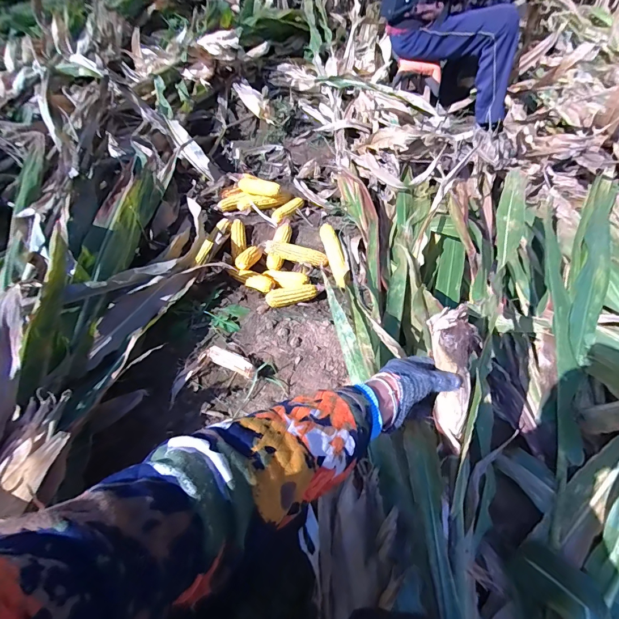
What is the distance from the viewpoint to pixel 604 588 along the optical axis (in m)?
0.556

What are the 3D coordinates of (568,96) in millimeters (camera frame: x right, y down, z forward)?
(1334, -1097, 1866)

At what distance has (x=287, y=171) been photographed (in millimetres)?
1610

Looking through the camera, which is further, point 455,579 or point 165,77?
point 165,77

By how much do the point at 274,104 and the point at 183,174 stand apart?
657mm

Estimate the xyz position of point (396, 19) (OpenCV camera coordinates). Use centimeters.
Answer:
(41.3, -137.6, 171.8)

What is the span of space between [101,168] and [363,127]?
1202 mm

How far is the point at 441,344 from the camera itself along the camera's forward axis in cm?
51.5

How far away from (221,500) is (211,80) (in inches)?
84.73

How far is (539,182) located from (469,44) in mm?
775

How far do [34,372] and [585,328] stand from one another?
1.282 metres

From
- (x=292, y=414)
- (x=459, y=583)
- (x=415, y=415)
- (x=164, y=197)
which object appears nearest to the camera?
(x=292, y=414)

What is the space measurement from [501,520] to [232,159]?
1582 mm

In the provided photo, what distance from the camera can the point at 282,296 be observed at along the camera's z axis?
1.048 metres

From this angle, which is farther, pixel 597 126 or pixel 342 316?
pixel 597 126

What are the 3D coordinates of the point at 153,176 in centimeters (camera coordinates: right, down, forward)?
(-55.2, -47.1, 128.3)

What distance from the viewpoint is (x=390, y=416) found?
427 mm

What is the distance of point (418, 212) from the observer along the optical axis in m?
1.225

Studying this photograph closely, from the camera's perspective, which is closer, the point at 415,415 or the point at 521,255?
the point at 415,415

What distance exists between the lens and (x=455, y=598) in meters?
0.390

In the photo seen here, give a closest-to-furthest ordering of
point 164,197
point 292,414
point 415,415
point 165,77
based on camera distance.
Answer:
point 292,414
point 415,415
point 164,197
point 165,77

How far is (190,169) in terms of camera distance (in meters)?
1.594

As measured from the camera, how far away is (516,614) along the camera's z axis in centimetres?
60.9
